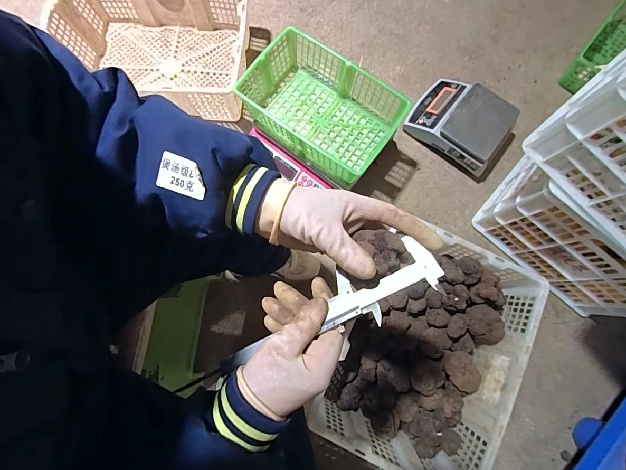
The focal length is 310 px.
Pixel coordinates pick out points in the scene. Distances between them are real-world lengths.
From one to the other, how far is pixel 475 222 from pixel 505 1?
75.1cm

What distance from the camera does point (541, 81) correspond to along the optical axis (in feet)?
3.05

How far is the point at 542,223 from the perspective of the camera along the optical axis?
2.151 feet

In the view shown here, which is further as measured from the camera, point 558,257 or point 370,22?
point 370,22

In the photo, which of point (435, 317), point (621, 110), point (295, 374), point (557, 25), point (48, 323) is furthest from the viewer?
point (557, 25)

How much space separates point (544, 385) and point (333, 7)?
1.20 meters

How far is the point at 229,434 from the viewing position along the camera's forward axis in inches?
9.67

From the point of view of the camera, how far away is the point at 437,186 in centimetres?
85.4

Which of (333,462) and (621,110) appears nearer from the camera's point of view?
(621,110)

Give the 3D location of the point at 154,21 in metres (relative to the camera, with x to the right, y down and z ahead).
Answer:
(-0.457, -0.616, 0.898)

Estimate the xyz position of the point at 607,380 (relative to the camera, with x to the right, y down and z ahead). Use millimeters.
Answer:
(714, 352, 752)

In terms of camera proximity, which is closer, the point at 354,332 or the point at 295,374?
the point at 295,374

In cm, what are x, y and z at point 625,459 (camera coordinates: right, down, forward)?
(60.4, 43.3, 60.0)

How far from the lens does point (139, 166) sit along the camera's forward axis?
0.883 ft

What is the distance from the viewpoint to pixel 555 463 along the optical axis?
71.1 cm

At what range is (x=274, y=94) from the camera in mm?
774

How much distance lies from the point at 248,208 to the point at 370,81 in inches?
21.84

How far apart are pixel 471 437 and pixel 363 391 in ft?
0.78

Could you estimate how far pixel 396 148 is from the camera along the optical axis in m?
0.88

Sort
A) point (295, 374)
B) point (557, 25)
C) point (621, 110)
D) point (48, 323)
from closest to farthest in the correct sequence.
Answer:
point (48, 323), point (295, 374), point (621, 110), point (557, 25)

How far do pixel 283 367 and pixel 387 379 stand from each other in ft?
1.75

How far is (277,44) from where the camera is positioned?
27.52 inches

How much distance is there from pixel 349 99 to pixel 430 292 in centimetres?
50.0
